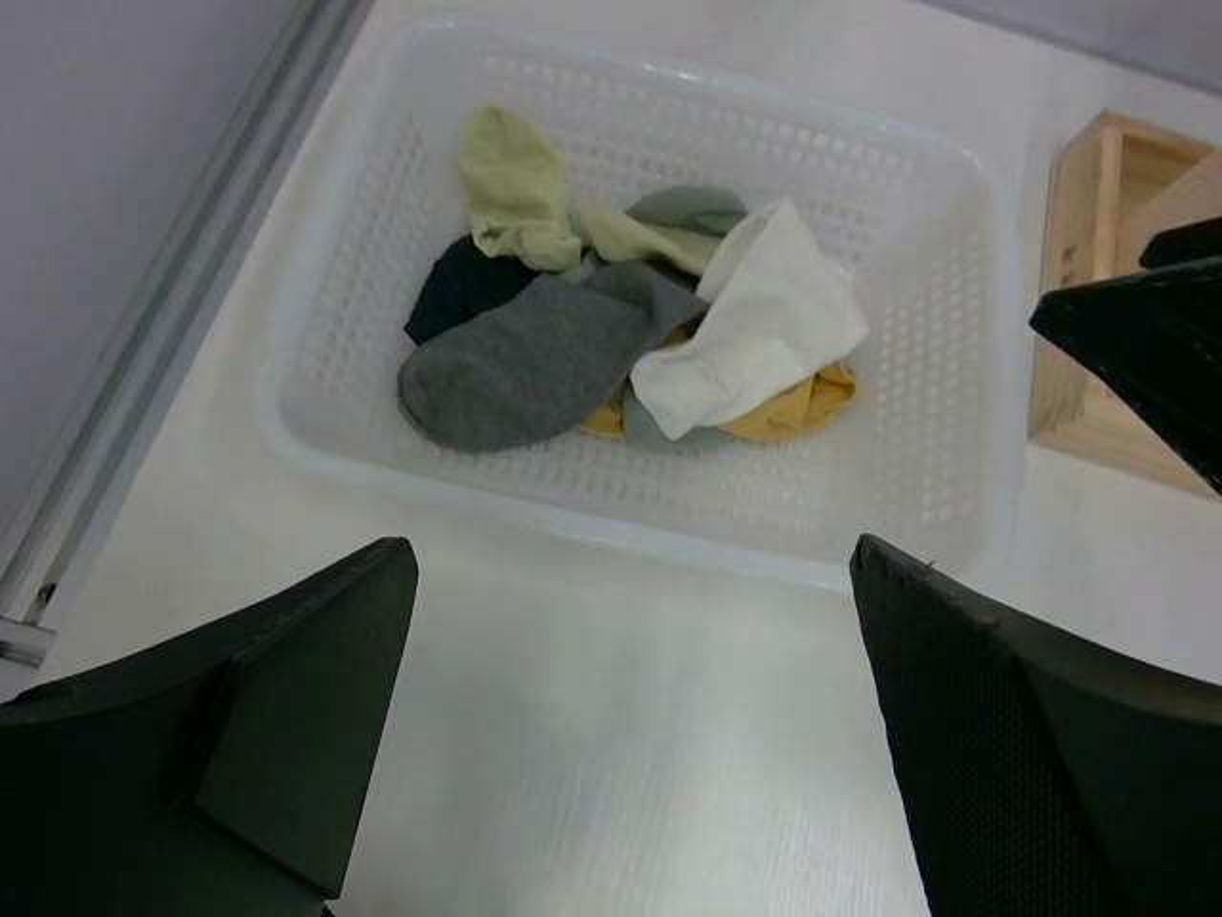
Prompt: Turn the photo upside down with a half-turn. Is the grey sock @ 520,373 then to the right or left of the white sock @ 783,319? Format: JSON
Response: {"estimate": "right"}

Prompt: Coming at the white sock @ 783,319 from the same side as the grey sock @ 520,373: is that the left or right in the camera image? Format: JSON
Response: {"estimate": "left"}

